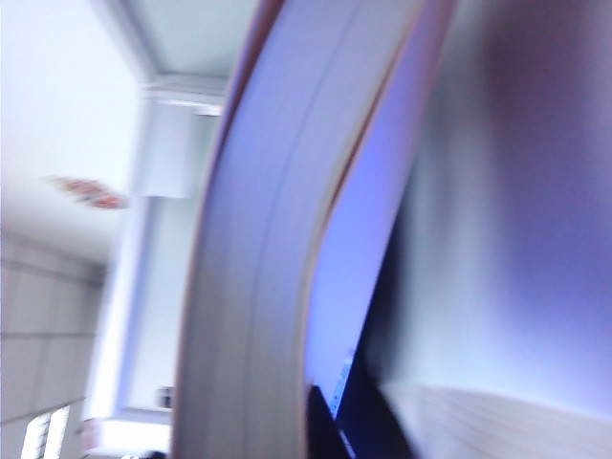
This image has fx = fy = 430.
The vector from the surface at x=9, y=19 to the surface at x=40, y=144 has a length of 493 millimetres.
Checking the surface at x=40, y=144 against the surface at x=214, y=18, the one with less depth is the surface at x=214, y=18.
Along the optical axis, the surface at x=89, y=177 is offset behind the surface at x=79, y=126 by 284 millimetres.
As for the surface at x=80, y=202 and the surface at x=102, y=231, the farther away is the surface at x=102, y=231.
Relative to the camera, the surface at x=9, y=19 sits at a depth of 660 millimetres.
A string stretched from the surface at x=79, y=126 to the surface at x=214, y=18 would measure 514 millimetres.
